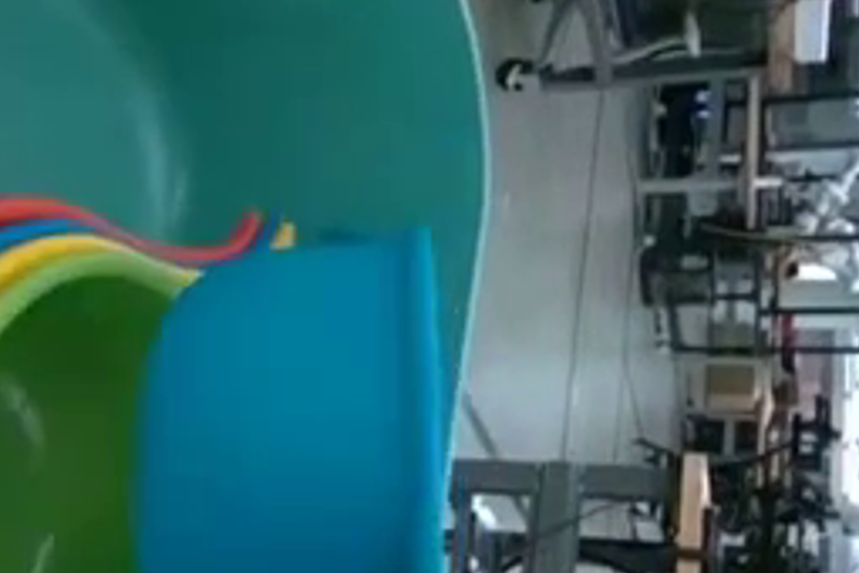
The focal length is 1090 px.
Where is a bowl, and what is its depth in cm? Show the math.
Location: (291, 436)
Opposite edges: (135, 502), (442, 498)
Size in the image = sqrt((442 - 135)^2 + (502 - 498)^2) = 307 px
Real size: about 3.3 cm
Distance from the camera = focal length * real size / size in the image = 1090 * 3.3 / 307 = 11.7 cm
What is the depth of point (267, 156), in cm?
25.8
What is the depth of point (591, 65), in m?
3.652
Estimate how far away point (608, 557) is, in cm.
269.8
